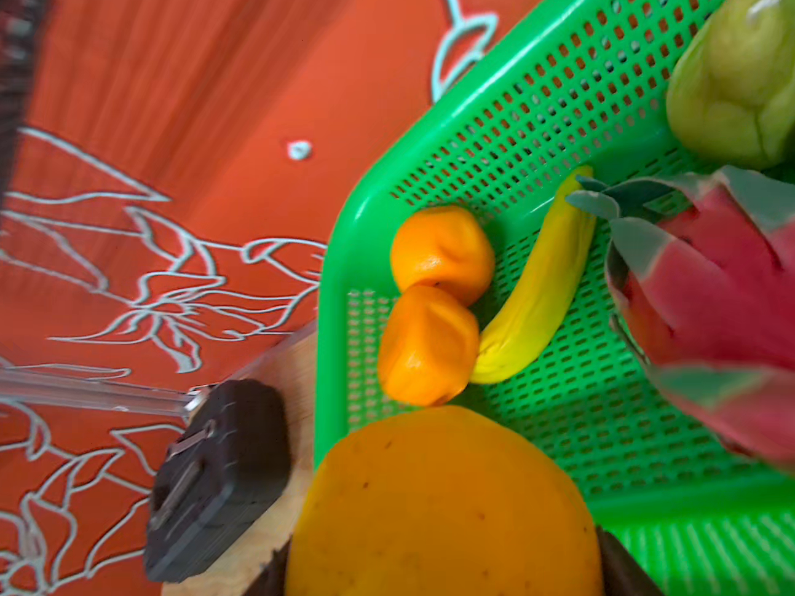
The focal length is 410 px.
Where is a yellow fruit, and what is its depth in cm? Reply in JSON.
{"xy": [447, 592], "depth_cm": 6.8}
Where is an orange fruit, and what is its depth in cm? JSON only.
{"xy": [442, 254], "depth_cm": 27.7}
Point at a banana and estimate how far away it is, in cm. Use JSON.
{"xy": [516, 336], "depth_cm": 25.5}
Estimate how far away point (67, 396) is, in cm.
64.7
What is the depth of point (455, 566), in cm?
6.9
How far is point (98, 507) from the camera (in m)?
0.642
